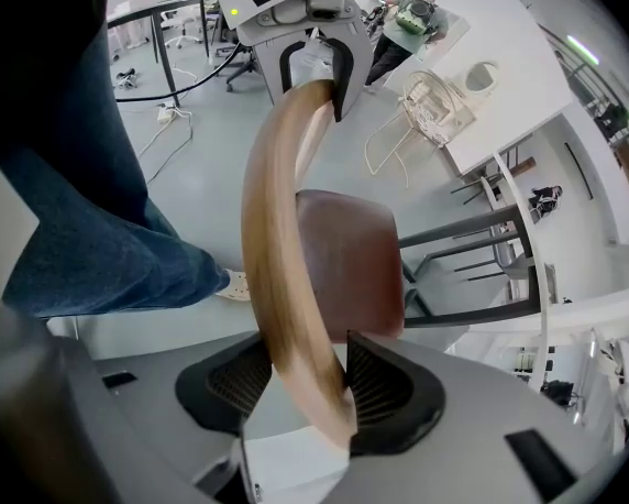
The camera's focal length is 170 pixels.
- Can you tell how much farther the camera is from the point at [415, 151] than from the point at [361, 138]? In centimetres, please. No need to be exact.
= 31
